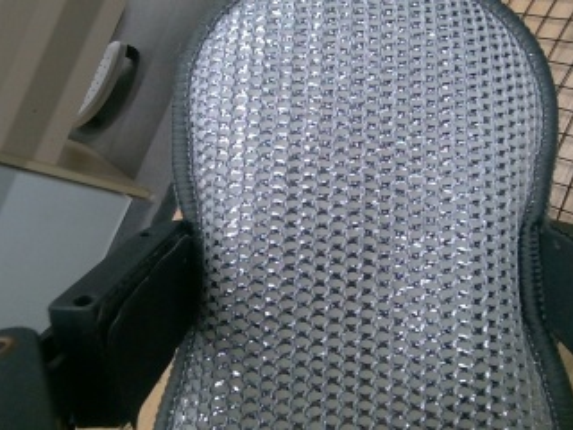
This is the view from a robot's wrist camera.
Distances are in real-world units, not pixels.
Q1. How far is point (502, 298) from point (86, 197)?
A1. A string stretched from point (502, 298) to point (86, 197) would measure 51.3 in.

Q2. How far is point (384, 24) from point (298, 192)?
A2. A string stretched from point (384, 24) to point (298, 192) would measure 1.8 in.

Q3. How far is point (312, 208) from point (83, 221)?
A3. A string stretched from point (312, 208) to point (83, 221) would measure 51.4 in.

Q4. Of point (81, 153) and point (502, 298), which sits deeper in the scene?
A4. Measured from the camera, the farther of point (81, 153) and point (502, 298) is point (81, 153).

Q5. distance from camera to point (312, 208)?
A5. The scene depth at point (312, 208) is 3.3 in.

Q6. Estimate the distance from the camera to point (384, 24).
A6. Point (384, 24) sits 3.5 in from the camera.

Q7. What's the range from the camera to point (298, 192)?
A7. Along the camera's viewing axis, point (298, 192) is 3.3 in out.

